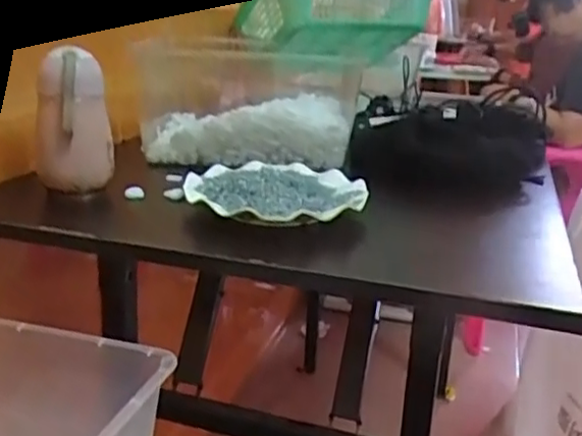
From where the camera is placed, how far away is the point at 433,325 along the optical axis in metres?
0.633

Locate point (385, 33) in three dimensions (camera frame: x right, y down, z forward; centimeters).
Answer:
(15.7, -30.7, 110.9)

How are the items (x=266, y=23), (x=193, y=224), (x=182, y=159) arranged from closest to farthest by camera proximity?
(x=193, y=224), (x=182, y=159), (x=266, y=23)

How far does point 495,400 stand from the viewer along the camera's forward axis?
1.692 metres

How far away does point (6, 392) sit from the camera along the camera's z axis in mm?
676

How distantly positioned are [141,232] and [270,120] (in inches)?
9.16

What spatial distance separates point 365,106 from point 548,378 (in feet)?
1.794

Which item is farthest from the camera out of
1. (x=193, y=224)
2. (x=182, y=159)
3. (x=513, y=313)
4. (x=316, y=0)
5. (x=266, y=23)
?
(x=266, y=23)

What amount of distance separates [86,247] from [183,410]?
255 mm

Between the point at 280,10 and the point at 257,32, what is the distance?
215 mm

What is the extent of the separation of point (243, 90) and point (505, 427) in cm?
78.7

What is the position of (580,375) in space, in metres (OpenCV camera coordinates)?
(0.464, 0.252, 1.068)

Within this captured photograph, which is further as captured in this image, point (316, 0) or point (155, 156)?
point (316, 0)

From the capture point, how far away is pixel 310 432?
743 mm

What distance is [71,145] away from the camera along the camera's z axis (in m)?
0.670

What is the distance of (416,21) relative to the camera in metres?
1.354

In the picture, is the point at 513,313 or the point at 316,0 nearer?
the point at 513,313

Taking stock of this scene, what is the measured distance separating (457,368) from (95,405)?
1.144 m

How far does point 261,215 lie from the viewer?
61.5cm

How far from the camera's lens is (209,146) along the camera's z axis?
86.4cm

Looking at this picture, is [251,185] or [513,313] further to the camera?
[251,185]

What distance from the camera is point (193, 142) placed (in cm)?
85.9

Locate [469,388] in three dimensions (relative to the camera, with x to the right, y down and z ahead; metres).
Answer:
(0.449, 0.430, 1.681)
